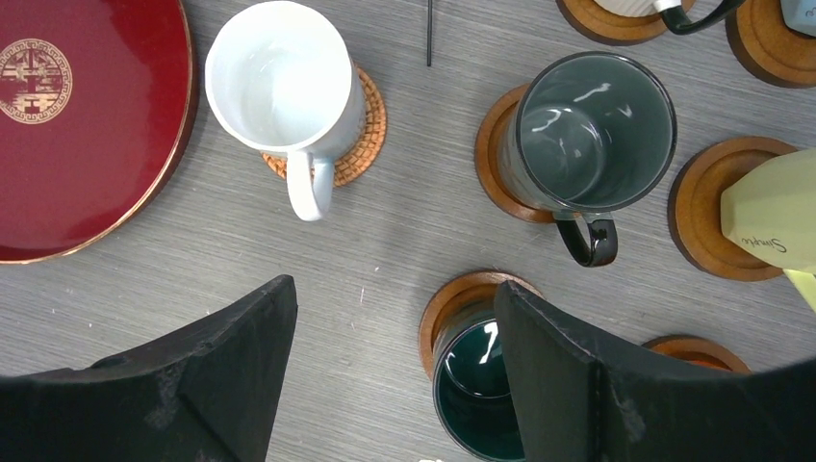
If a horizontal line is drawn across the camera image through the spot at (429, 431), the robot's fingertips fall above it.
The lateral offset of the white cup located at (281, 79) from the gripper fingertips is 87 mm to the left.
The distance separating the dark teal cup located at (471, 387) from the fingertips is 208 mm.
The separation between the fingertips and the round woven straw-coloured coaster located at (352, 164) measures 198 mm.
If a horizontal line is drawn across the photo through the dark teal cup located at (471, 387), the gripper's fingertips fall above it.
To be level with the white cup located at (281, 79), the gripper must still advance 207 mm.
